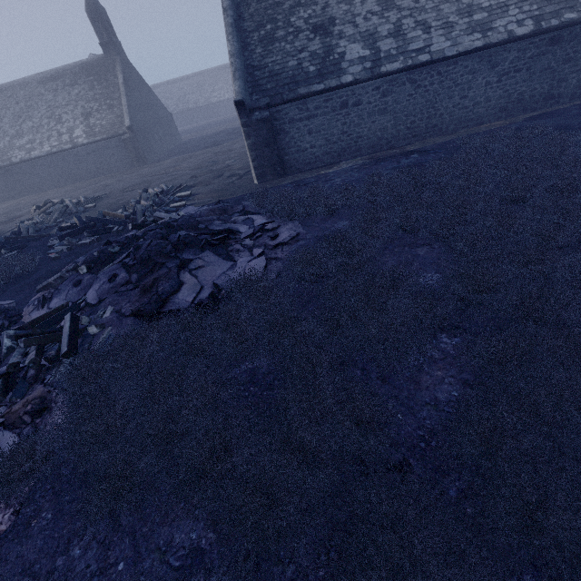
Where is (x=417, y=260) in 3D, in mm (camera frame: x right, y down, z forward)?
(2585, -602, 5930)

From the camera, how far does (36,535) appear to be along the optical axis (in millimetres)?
3342

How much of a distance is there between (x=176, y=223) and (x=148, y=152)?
2391 centimetres

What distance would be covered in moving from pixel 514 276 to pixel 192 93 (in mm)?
78310

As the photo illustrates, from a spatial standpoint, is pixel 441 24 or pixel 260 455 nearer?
pixel 260 455

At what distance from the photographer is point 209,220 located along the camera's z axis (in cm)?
948

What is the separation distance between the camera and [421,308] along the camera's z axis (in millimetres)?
4344

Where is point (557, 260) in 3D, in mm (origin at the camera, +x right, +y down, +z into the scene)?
(4059, -448, 4410)

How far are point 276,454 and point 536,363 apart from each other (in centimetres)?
303

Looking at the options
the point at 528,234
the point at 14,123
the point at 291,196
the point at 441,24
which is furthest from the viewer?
the point at 14,123

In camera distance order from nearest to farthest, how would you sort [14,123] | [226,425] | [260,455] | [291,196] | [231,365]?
1. [260,455]
2. [226,425]
3. [231,365]
4. [291,196]
5. [14,123]

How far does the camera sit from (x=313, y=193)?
30.5 ft

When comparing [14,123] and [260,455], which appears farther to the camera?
[14,123]

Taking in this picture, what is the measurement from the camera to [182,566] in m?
2.82

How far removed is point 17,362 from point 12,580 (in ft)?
11.6

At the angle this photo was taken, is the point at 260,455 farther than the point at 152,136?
No

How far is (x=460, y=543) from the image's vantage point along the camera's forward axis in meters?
2.31

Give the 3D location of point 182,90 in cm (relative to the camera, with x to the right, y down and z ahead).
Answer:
(-2405, -4475, 6494)

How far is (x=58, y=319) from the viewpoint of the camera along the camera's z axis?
6488mm

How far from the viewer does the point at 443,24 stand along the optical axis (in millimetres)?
11461

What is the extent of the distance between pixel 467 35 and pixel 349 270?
40.8 ft

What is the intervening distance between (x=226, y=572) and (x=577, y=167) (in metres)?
10.6

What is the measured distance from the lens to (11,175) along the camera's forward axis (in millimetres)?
27156
